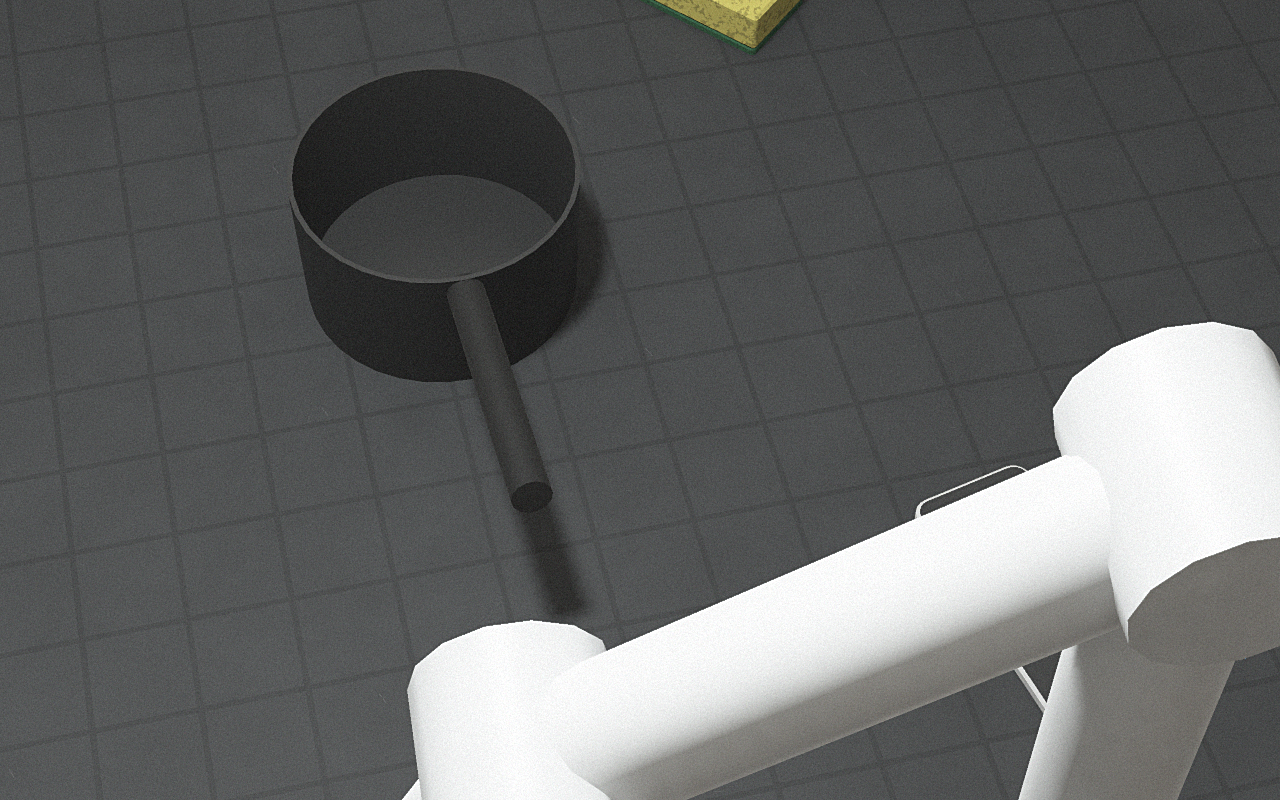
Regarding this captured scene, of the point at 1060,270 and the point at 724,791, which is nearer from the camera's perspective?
the point at 724,791

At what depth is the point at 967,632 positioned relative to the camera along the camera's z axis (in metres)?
0.559

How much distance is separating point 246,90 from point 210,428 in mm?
273

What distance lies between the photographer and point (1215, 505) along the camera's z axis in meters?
0.524

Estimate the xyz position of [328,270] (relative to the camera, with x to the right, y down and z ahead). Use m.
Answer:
(-0.177, -0.074, 1.282)

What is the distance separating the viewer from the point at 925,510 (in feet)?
4.179

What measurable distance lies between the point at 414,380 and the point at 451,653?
72.3 cm

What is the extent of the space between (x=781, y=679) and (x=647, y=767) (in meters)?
0.045

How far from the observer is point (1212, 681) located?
0.595 metres

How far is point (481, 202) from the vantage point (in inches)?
55.58

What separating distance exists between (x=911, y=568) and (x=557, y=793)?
111 mm

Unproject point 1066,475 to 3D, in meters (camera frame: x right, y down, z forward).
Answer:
(0.105, 0.019, 0.557)

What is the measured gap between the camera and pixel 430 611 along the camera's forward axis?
1238 mm

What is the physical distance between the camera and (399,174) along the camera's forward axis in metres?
1.416

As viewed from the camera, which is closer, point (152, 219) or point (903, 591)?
point (903, 591)

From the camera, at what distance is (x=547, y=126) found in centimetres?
134.7

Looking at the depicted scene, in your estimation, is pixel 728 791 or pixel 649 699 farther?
pixel 728 791

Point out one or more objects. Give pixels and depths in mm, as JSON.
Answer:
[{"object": "pot", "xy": [439, 214], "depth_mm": 1405}]
